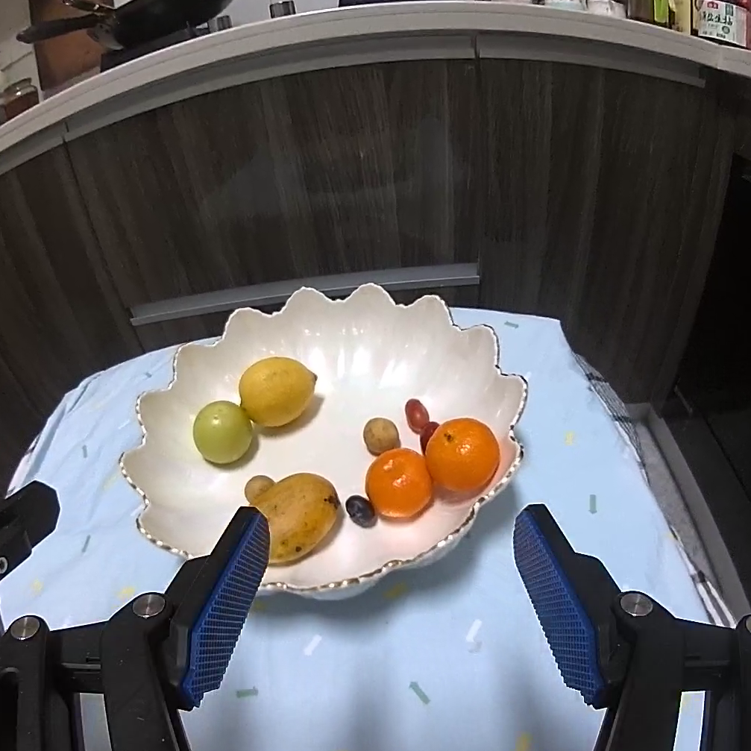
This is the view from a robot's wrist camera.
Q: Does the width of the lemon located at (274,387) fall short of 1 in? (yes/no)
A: no
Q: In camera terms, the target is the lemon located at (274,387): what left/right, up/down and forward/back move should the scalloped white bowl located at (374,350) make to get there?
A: 2.9 in to the left, then 1.3 in down, then 2.4 in back
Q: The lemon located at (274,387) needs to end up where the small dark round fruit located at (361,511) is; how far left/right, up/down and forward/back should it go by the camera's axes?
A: 2.7 in to the right, then 3.2 in down, then 2.0 in back
